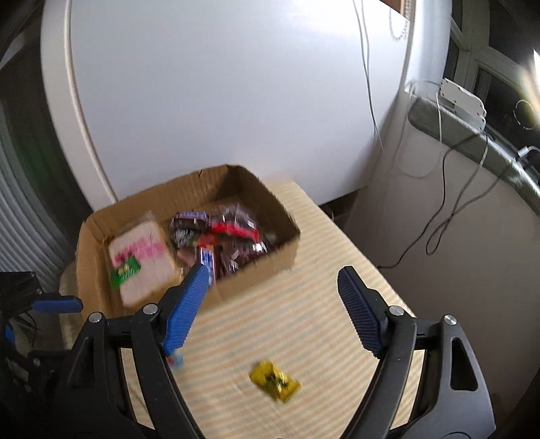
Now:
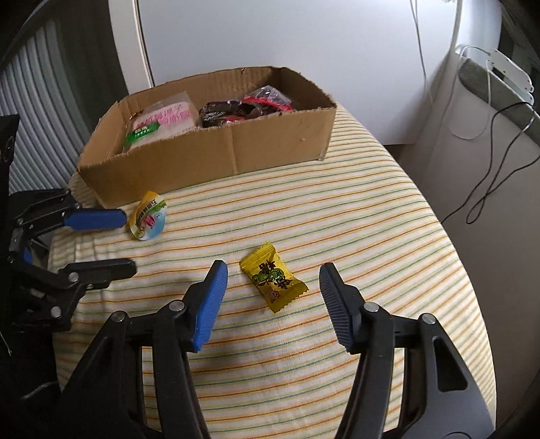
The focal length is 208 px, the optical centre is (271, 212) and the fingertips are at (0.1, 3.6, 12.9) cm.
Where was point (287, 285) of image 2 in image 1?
[287, 386]
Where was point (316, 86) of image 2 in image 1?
[277, 201]
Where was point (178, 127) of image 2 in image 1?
[159, 267]
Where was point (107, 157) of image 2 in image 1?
[97, 291]
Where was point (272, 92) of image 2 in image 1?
[238, 216]
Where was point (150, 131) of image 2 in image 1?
[133, 272]
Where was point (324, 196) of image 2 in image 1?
[299, 308]
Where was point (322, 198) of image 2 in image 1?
[298, 310]
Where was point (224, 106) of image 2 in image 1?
[192, 225]
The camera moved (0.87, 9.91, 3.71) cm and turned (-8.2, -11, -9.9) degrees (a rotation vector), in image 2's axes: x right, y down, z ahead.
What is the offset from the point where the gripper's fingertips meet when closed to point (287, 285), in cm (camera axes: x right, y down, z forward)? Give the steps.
In image 1: (287, 386)
Lens distortion: too large to triangulate
Depth ≈ 13.0 cm
Right of the camera ≈ 1.1 cm
Down from the camera ≈ 4.8 cm
From the fingertips = (right, down, depth) − fingertips = (1.1, 4.8, 13.0) − (0.1, 3.6, 12.9) = (1.0, 1.2, 0.1) cm
Between the fingers? maybe
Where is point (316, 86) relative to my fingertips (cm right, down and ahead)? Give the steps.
In image 1: (277, 201)
Lens distortion: too large to triangulate
Depth ≈ 19.7 cm
Right of the camera ≈ 5.0 cm
Down from the camera ≈ -14.0 cm
From the fingertips = (right, down, depth) − fingertips = (5.0, -14.0, 19.7) − (0.1, 3.6, 12.9) = (4.9, -17.6, 6.8) cm
Between the fingers? no
